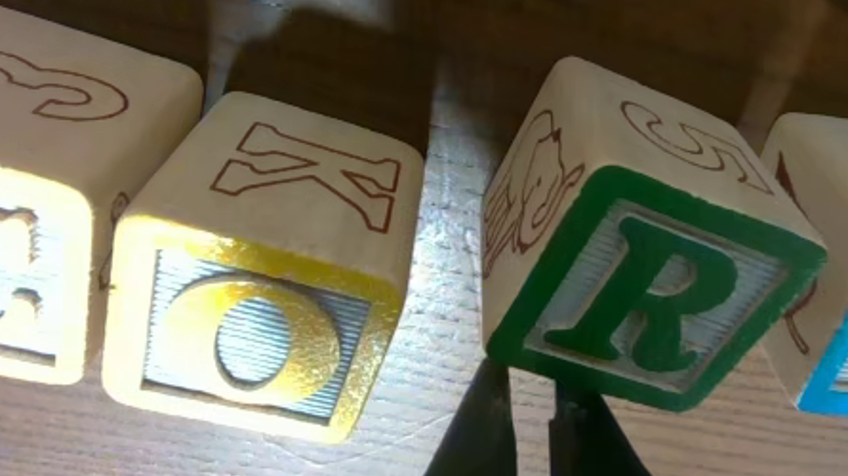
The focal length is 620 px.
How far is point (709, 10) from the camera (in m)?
0.08
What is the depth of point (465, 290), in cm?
10.6
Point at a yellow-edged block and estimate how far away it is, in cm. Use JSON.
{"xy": [263, 244], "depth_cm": 6.3}
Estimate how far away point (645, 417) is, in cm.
12.6
